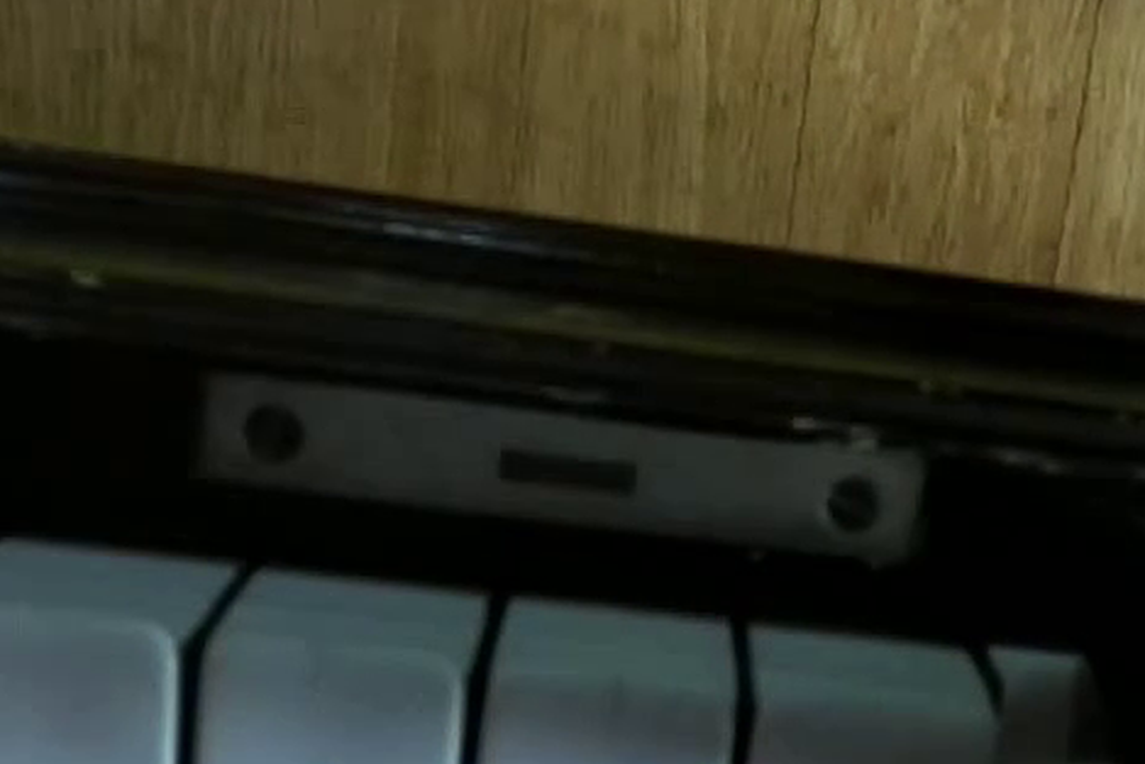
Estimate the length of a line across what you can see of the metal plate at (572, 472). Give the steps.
Physical size ~ 6.8 cm
Edge pixels: (205, 425), (920, 510)
Apparent size = sqrt((920 - 205)**2 + (510 - 425)**2) = 720 px
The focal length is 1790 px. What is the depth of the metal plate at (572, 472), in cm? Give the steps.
Depth = focal length * physical size / apparent size = 1790 * 6.8 / 720 = 16.9 cm
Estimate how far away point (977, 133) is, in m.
0.873
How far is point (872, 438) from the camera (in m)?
0.174
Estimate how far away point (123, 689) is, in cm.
15.2
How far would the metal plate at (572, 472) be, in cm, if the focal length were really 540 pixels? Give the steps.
Depth = focal length * physical size / apparent size = 540 * 6.8 / 720 = 5.1 cm
